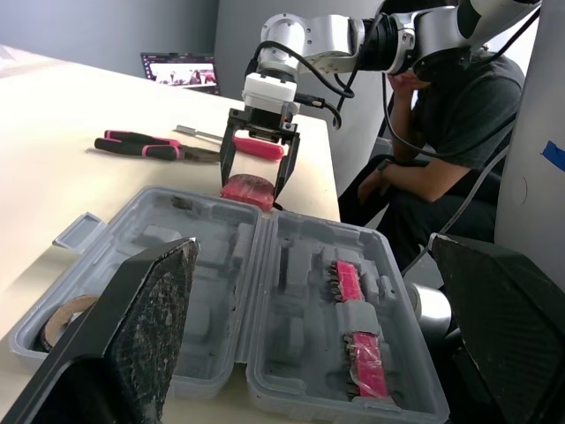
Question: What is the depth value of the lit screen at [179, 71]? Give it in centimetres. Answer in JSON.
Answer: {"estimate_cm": 93.4}

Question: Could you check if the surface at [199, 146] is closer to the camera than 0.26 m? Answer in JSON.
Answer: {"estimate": false}

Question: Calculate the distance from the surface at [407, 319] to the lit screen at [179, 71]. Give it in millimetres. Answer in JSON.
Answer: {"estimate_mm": 905}

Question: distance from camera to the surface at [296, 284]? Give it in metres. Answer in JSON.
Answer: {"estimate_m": 0.267}

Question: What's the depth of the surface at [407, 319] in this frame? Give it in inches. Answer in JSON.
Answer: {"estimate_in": 9.8}

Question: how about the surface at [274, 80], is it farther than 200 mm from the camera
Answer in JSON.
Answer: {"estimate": true}

